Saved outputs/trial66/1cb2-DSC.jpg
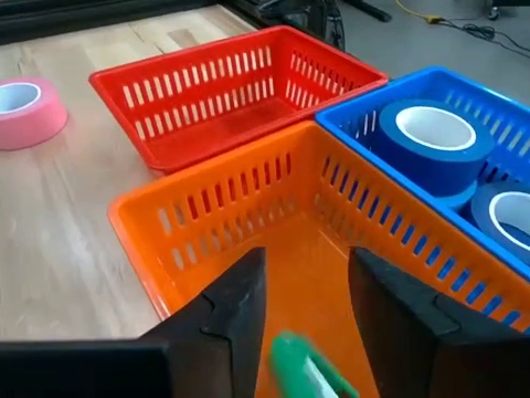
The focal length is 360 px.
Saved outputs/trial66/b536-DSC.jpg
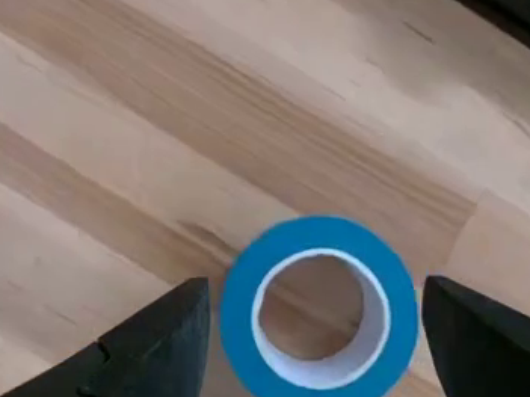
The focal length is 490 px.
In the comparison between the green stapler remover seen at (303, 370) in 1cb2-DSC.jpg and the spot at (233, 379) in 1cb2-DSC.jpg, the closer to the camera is the spot at (233, 379) in 1cb2-DSC.jpg.
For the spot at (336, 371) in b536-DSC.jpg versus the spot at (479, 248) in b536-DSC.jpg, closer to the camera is the spot at (336, 371) in b536-DSC.jpg.
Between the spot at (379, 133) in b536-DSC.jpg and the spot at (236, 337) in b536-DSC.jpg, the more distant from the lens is the spot at (379, 133) in b536-DSC.jpg.
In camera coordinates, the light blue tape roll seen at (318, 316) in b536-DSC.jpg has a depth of 6.6 inches.
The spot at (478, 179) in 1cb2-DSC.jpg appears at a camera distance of 9.0 inches.
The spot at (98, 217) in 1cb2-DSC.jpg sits 8.7 inches from the camera.
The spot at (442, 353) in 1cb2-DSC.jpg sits 2.2 inches from the camera.
